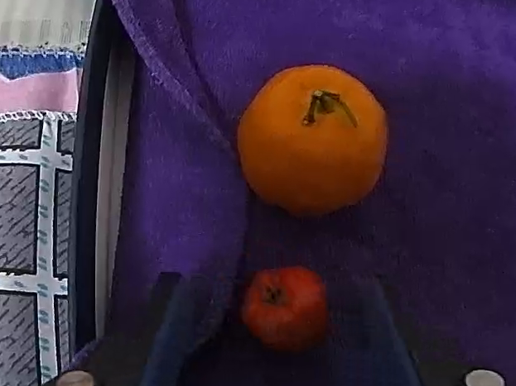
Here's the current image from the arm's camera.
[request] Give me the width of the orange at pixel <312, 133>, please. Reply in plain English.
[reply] Approximately 4.1 centimetres.
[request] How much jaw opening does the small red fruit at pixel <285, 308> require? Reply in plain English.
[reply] 2.2 centimetres or so.
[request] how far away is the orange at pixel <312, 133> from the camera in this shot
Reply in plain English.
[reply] About 13.0 centimetres from the camera.
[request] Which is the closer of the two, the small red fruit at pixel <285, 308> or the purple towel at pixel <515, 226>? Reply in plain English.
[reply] The small red fruit is nearer.
